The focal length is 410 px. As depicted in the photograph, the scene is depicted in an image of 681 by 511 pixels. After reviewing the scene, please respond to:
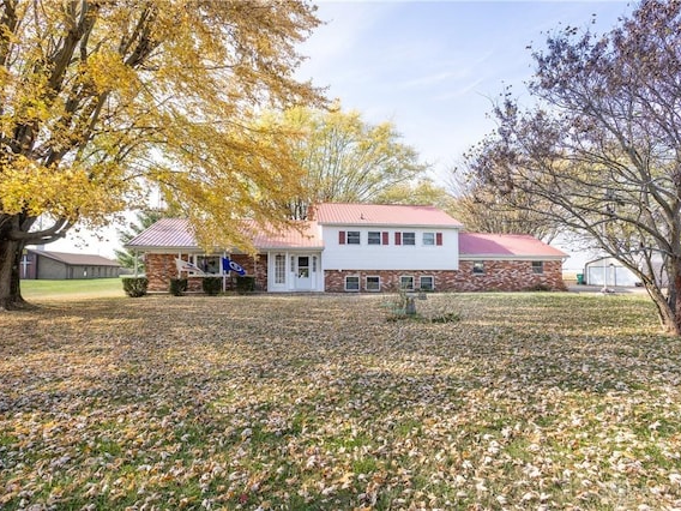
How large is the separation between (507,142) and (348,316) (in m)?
6.19

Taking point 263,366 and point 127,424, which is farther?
point 263,366

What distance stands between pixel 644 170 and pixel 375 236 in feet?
51.0

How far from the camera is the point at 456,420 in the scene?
408cm

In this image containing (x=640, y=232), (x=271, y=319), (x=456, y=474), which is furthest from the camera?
(x=271, y=319)

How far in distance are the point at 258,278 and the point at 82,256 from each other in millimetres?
47496

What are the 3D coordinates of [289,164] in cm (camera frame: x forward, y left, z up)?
(1218, 150, 267)

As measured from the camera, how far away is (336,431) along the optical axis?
396 centimetres

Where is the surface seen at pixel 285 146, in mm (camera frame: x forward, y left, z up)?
(12403, 1631, 3259)

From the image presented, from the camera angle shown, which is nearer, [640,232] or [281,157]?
[640,232]

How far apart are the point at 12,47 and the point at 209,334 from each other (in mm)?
9303

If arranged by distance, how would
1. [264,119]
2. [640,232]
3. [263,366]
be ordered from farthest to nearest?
[264,119], [640,232], [263,366]

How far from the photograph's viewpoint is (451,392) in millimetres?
4919

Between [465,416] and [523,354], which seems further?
[523,354]

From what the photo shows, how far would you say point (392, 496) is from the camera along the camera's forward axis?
291cm

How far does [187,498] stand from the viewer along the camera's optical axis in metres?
2.94

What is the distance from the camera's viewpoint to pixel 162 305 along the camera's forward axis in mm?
15036

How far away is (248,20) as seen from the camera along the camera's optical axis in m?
9.85

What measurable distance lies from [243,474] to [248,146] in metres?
9.75

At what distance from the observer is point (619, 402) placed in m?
4.37

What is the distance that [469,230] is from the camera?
34499mm

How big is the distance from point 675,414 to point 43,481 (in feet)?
18.5

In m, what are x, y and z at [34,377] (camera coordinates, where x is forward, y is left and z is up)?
(5.82, 4.25, -1.69)
